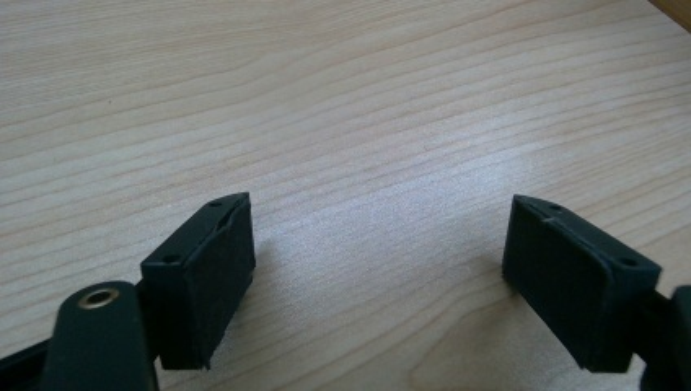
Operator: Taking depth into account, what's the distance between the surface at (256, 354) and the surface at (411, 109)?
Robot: 9.9 cm
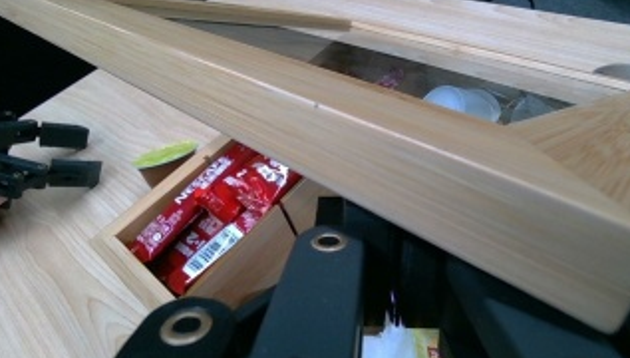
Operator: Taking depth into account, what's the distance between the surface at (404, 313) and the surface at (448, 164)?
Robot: 3.4 cm
